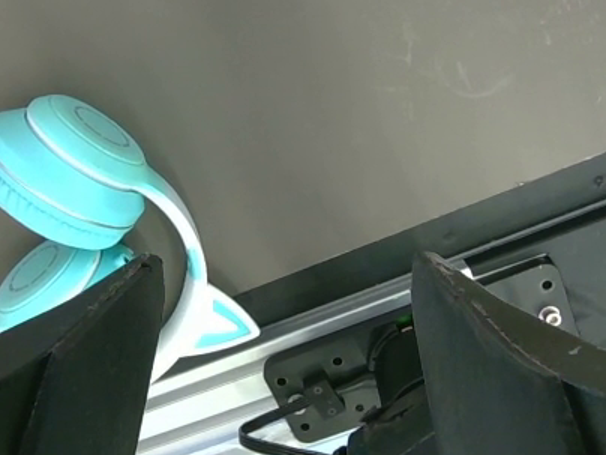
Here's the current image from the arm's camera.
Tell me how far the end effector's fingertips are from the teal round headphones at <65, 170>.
16.5 cm
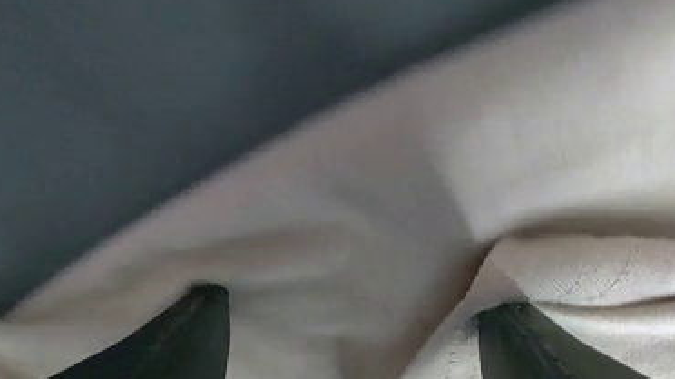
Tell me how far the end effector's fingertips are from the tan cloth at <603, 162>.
5.8 cm
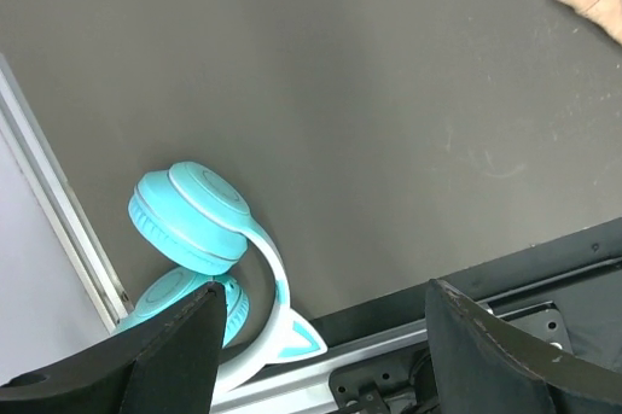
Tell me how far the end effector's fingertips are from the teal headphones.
18.5 cm
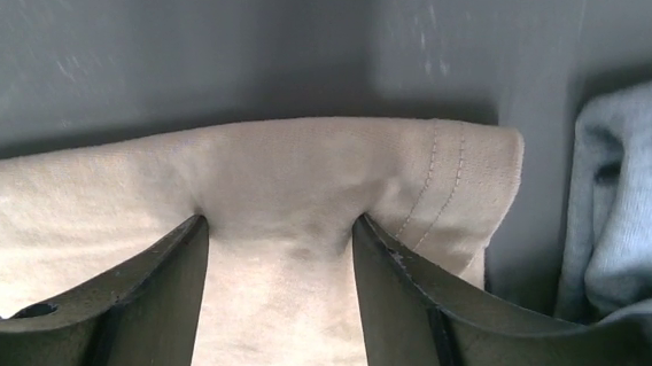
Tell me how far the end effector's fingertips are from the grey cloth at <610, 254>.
10.0 cm
